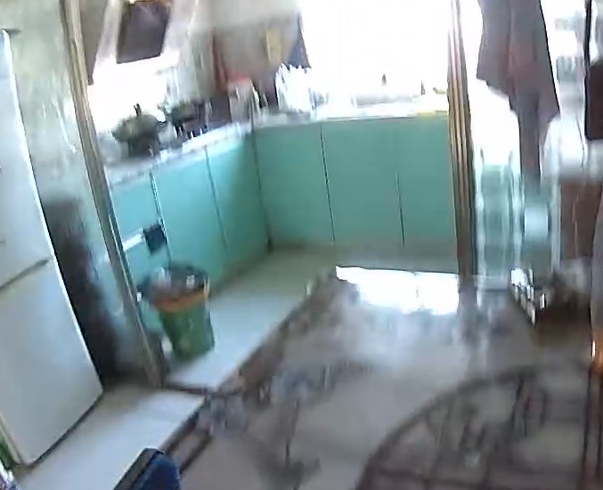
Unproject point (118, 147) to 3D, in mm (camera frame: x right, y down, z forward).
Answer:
(-939, -501, 2663)

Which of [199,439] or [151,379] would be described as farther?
[151,379]

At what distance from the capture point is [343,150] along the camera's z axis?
286.5cm

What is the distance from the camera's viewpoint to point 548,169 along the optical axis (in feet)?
3.72

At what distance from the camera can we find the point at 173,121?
9.189ft

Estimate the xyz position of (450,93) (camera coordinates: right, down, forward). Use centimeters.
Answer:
(33.0, -35.3, 119.7)

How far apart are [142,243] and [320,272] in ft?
3.13

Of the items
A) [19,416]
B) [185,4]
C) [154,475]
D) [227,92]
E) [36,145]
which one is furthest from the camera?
[227,92]

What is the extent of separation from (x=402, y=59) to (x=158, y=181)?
1543mm

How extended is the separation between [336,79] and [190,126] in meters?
0.94

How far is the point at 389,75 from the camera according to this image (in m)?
3.05

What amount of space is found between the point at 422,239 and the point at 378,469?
245.2cm

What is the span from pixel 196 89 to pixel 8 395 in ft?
7.57

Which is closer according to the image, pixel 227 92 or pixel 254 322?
pixel 254 322

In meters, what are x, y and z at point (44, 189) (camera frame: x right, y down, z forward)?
(-1.009, -0.231, 1.973)

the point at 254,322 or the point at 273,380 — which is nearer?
the point at 273,380

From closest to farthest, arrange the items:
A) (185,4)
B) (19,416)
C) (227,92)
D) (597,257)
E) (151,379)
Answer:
(597,257) < (19,416) < (151,379) < (185,4) < (227,92)

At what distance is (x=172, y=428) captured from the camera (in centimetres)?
179.8

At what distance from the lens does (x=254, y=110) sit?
3306 mm

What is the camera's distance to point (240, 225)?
3.00m

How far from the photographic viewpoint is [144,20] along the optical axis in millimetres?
2644

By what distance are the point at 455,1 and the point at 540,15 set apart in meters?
0.20

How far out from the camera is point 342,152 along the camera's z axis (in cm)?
287.4
